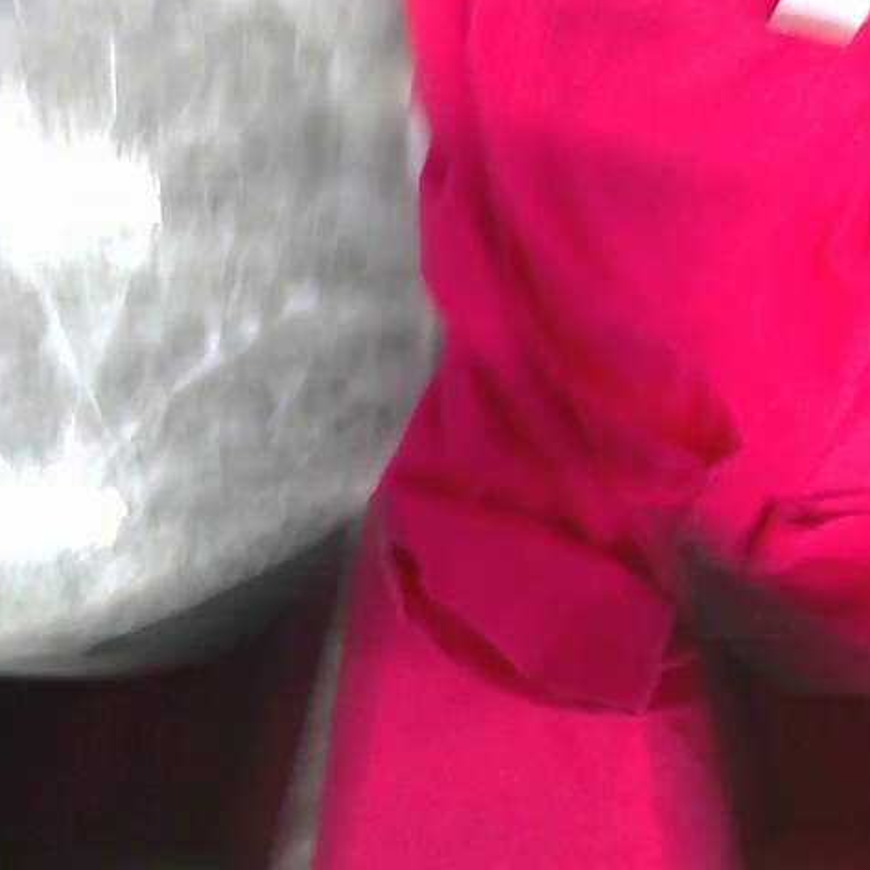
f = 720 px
Input: How far from the camera would you say the small white label located at x=824, y=11 is?
Options: 20.0 cm | 93.0 cm | 43.2 cm
Output: 20.0 cm
Input: What is the projected distance from the fingertips to the cloth located at x=717, y=238 along the approach direction?
Options: 31.5 cm | 5.3 cm | 9.6 cm | 17.4 cm
Output: 9.6 cm
Input: Left/right offset of the small white label located at x=824, y=11 with respect to the end effector?
Options: right: 8.4 cm | left: 8.4 cm
Output: right: 8.4 cm
Input: Looking at the image, is the cloth located at x=717, y=238 situated on the gripper's left or right?
Options: right | left
Output: right
